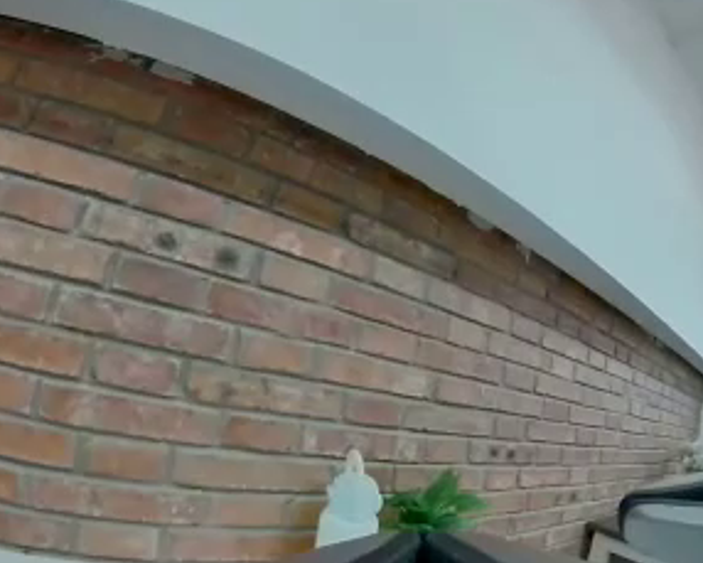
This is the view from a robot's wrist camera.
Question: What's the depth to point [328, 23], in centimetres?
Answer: Point [328, 23] sits about 51.5cm away.

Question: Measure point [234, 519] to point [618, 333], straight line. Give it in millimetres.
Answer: roughly 1262mm

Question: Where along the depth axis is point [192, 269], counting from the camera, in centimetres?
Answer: I'd say 53.4cm.

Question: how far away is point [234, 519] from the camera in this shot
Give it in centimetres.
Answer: I'd say 48.8cm.

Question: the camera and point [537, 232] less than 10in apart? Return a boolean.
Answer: False

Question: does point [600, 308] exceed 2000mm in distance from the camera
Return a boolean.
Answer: False

